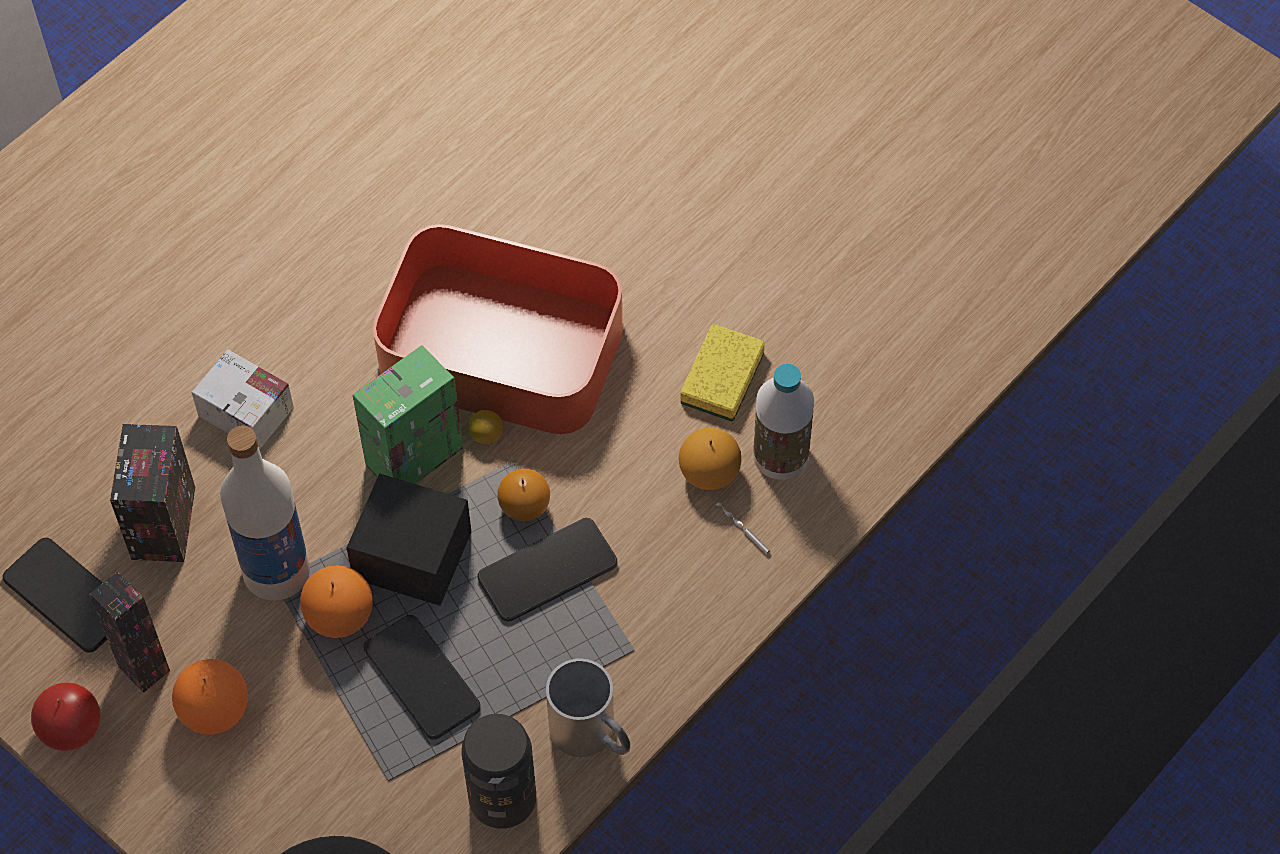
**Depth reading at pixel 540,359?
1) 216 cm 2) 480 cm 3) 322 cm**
3) 322 cm

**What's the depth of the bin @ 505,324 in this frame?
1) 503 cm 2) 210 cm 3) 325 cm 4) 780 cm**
3) 325 cm

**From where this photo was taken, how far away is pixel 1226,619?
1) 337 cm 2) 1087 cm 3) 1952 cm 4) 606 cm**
1) 337 cm

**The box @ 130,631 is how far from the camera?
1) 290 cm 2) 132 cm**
1) 290 cm

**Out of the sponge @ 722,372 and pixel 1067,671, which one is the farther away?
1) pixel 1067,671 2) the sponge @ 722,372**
2) the sponge @ 722,372

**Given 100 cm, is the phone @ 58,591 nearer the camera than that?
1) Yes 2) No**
2) No

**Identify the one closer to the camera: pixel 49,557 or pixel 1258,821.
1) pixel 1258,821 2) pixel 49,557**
2) pixel 49,557

